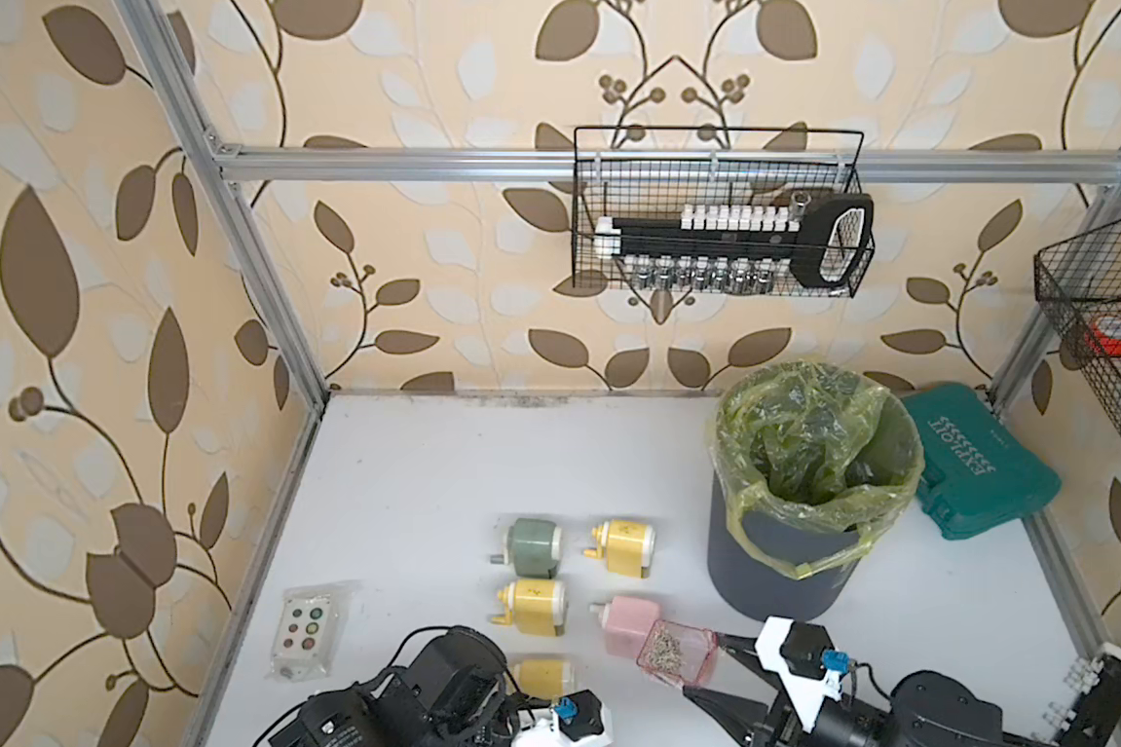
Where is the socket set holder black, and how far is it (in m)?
(709, 249), 0.857 m
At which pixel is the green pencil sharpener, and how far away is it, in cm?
(534, 545), 96.3 cm
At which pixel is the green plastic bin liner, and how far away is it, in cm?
(837, 446), 82.4 cm
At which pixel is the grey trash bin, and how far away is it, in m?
(752, 590), 0.987 m
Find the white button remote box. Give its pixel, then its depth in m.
(306, 621), 0.929 m
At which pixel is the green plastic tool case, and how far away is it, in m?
(980, 474), 1.054 m
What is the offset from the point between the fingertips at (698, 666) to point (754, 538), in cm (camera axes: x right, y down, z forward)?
8.1, -9.7, 16.4
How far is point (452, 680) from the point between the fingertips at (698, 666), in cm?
21.7
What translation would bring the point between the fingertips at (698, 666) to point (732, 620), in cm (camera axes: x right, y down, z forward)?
8.5, 3.2, 33.4
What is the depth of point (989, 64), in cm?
84.5
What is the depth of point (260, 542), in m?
1.104
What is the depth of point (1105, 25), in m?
0.821
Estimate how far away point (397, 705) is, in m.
0.552
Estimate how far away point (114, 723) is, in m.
0.785
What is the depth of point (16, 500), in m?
0.646
